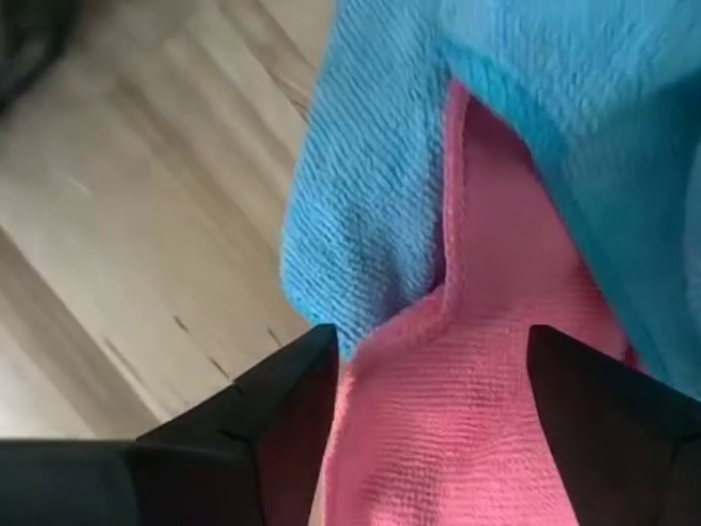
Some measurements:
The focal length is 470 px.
Of the point at (341, 173) and the point at (143, 390), the one sitting further away is the point at (143, 390).
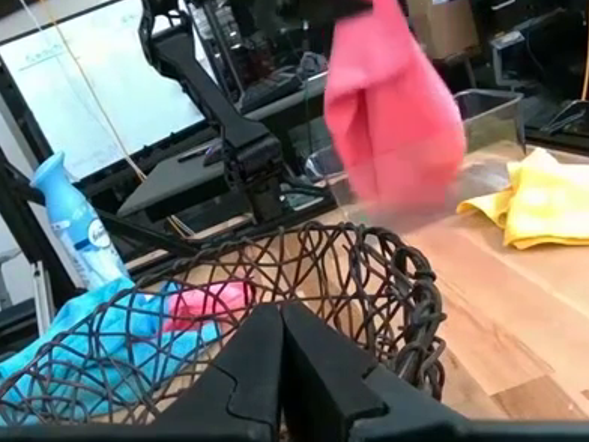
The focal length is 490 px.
Of the point at (98, 74) and the point at (158, 203), the one sitting further away is the point at (98, 74).
